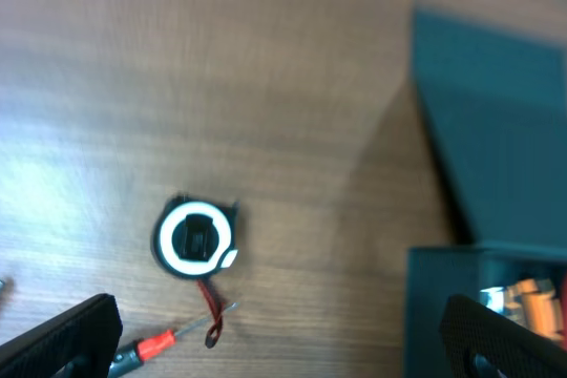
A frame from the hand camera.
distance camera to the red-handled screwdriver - 22.3 centimetres
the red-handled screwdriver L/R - left
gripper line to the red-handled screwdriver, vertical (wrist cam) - 12.1 centimetres down
